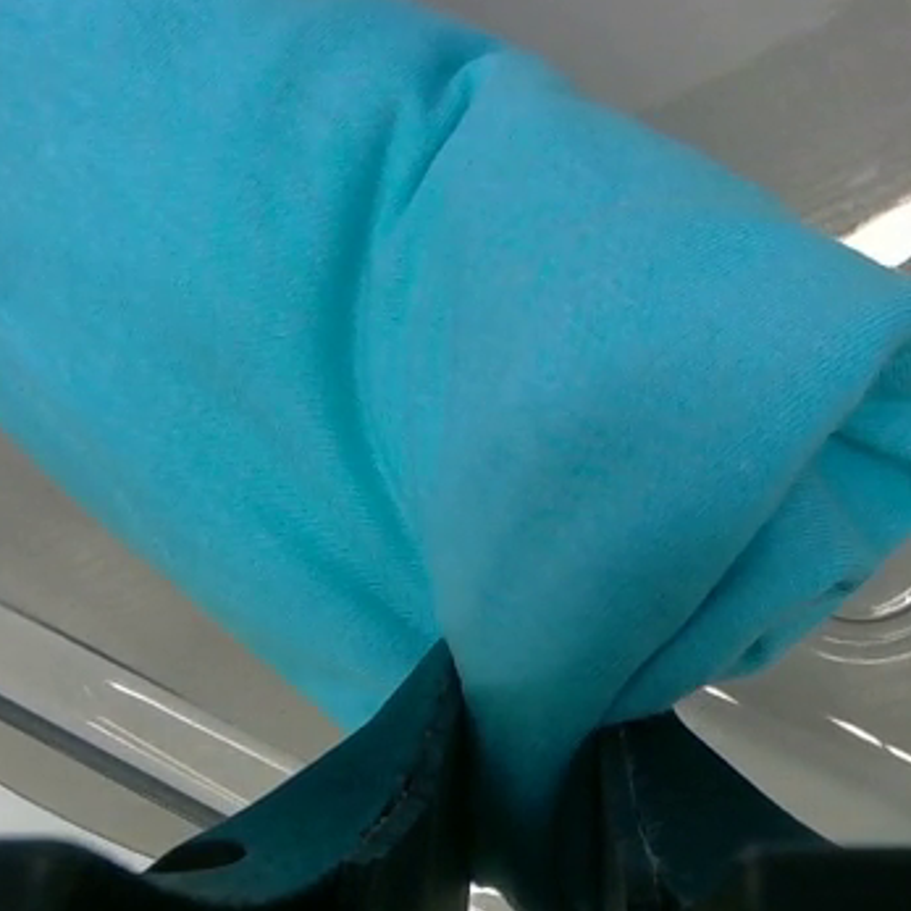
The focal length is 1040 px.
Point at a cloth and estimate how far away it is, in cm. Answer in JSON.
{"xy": [408, 347], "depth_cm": 13.2}
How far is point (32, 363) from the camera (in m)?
0.159
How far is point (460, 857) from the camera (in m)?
0.073
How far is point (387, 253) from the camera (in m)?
0.135
